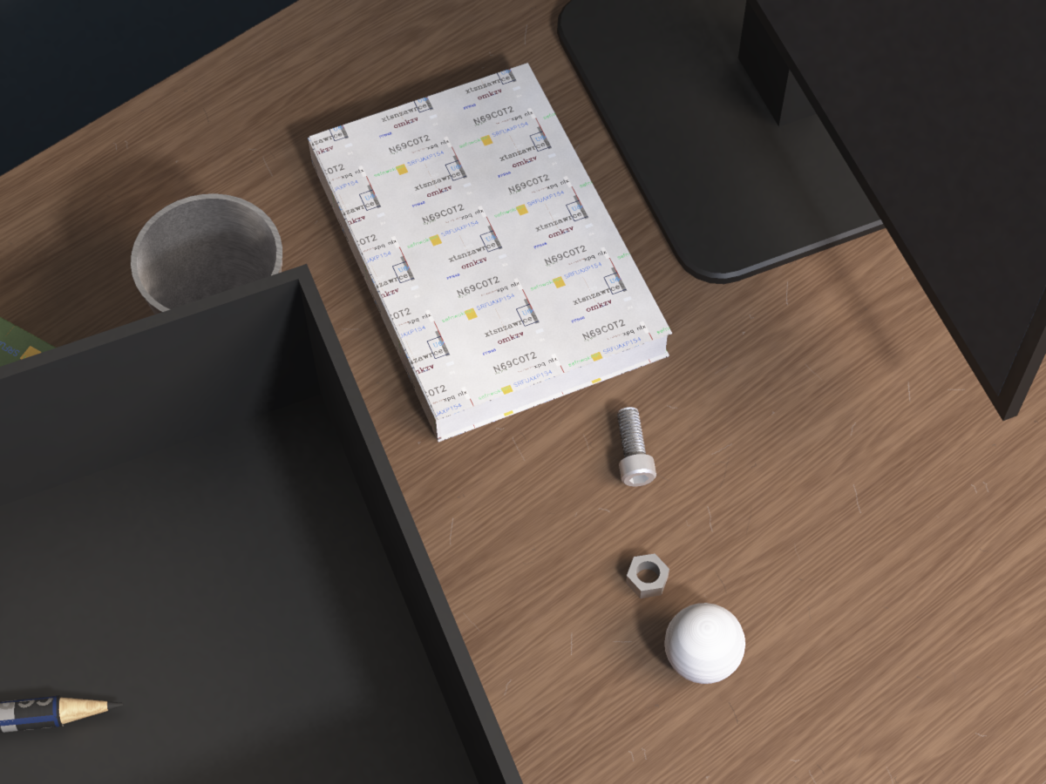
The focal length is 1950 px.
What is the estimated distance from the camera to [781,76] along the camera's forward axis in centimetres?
110.1

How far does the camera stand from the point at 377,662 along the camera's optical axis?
3.218ft

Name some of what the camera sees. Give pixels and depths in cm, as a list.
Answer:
- nut (648, 564): 100.3 cm
- book (487, 251): 107.4 cm

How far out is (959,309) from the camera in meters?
0.956

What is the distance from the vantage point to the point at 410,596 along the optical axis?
0.955 meters

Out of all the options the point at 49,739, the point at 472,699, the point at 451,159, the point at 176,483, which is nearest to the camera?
the point at 472,699

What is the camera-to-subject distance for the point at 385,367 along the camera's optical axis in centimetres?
106.7

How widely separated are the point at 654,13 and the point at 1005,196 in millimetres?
365

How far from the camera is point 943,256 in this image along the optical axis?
0.952 m

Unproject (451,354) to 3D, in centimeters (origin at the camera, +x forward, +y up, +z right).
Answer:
(104.2, 2.0, -3.8)

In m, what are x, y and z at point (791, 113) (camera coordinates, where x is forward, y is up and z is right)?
(1.126, 0.161, 0.155)

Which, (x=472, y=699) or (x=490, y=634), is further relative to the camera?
(x=490, y=634)

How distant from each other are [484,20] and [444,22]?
2.4 centimetres

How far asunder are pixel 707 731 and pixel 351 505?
219mm

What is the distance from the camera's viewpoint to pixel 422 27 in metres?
1.183

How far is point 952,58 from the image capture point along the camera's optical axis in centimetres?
86.9

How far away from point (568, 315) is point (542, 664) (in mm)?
193

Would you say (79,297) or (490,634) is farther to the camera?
(79,297)
